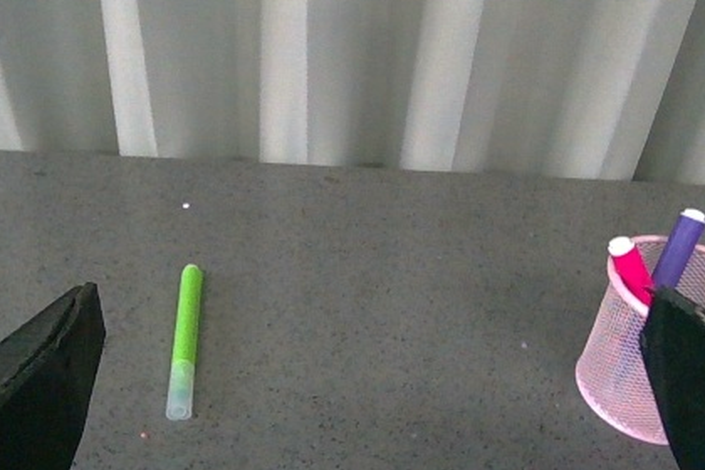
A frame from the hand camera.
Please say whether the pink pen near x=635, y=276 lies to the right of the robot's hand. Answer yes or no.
Yes.
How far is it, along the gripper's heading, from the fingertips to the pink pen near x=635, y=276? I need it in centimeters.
23.6
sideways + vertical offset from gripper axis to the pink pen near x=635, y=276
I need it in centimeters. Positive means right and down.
[18.9, 18.3]
